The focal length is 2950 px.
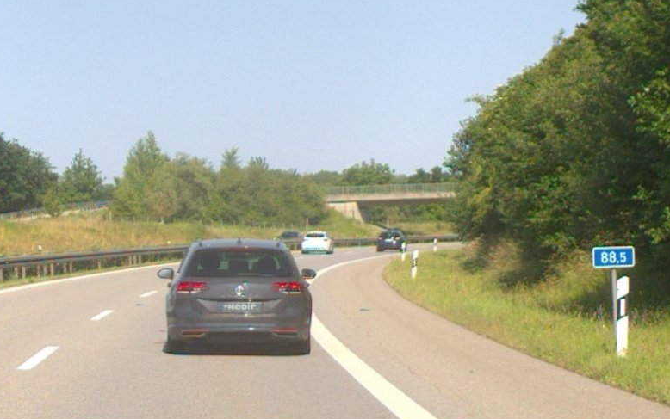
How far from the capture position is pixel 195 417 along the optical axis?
23033mm

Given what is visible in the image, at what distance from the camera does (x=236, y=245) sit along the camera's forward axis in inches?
1352

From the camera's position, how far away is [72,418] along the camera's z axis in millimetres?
22834

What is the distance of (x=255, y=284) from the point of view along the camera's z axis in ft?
112

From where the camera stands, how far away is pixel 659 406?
81.5 ft
